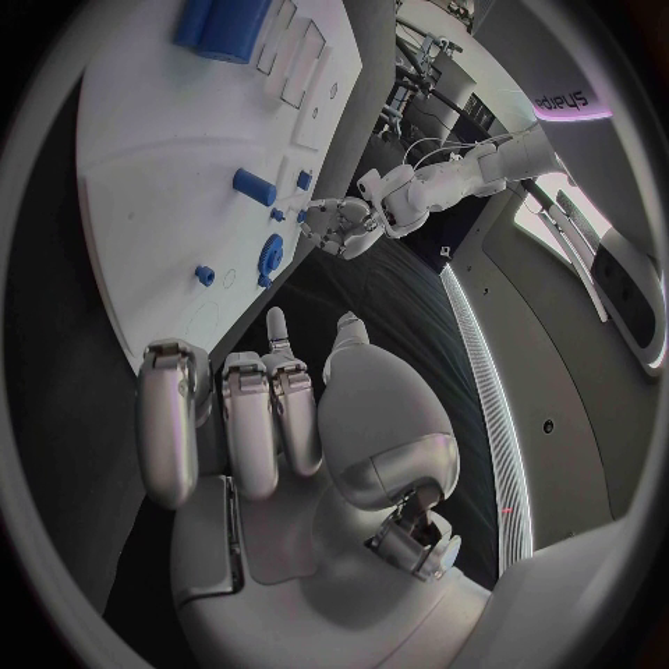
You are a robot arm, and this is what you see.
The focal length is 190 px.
the depth at the spot at pixel 245,226, in mm? Roughly is fine.
Answer: 192
Need to know the nearer one: the spot at pixel 371,257 or the spot at pixel 204,223.
Answer: spot at pixel 204,223
How far from the camera would you say the spot at pixel 324,194 is, in mm? Roughly is fine.
Answer: 459
In this picture, how far from the camera is the spot at pixel 383,166, in mm? Roughly is fine.
Answer: 1155
How far off is the spot at pixel 213,273 from whoever took this picture, in mm? Roughly is fine.
Answer: 139
Could you estimate how far the spot at pixel 473,322 is from the camera, in mm? Roughly is fine.
Answer: 1633
how far the spot at pixel 324,194 from the spot at pixel 473,322
(in mm) Roughly is fine.
Answer: 1939
